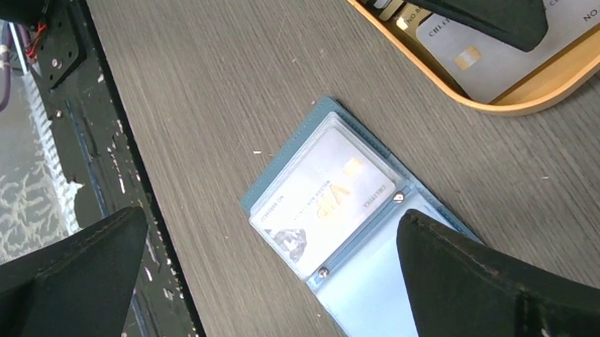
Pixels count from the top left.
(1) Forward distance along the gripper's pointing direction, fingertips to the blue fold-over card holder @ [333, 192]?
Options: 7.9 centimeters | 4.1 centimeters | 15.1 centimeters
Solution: 7.9 centimeters
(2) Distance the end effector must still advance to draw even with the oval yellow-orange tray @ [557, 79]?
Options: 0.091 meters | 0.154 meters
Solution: 0.091 meters
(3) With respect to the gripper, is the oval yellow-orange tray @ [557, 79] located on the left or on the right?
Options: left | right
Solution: right
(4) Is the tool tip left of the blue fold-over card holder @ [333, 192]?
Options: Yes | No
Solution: Yes
